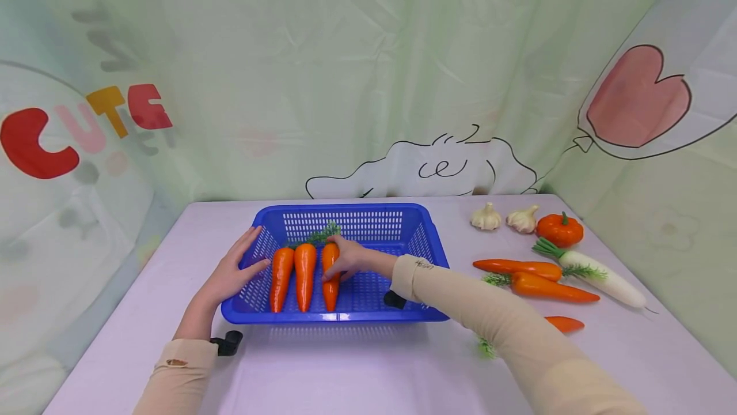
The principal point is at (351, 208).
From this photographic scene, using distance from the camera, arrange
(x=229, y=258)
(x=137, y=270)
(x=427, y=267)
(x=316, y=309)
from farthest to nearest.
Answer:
(x=137, y=270)
(x=316, y=309)
(x=229, y=258)
(x=427, y=267)

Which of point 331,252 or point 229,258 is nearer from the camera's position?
point 229,258

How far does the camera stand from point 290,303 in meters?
0.508

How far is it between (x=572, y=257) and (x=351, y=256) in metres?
0.435

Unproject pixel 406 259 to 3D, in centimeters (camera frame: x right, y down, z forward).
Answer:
(7.6, 7.8, 38.2)

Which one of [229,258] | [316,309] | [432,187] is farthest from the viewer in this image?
[432,187]

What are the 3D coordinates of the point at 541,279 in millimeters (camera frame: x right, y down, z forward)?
(345, 143, 500)

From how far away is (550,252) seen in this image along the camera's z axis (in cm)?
56.8

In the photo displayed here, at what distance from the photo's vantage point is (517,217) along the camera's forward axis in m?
0.625

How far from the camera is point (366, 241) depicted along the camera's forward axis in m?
0.613

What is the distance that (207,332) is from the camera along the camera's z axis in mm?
385

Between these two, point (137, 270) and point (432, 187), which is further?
point (432, 187)

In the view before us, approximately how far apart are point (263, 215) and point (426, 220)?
0.323m

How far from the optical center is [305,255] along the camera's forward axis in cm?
55.1

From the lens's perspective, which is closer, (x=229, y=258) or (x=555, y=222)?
(x=229, y=258)

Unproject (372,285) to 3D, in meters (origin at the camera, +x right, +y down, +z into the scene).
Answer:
(0.041, 0.164, 0.535)

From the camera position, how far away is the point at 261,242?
533 millimetres

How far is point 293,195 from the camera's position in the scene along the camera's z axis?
73.3cm

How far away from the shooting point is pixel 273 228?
57.4 centimetres

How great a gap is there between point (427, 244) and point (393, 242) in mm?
112

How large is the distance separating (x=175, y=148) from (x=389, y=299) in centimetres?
60.5

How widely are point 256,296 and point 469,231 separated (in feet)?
1.581

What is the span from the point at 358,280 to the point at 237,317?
228 mm
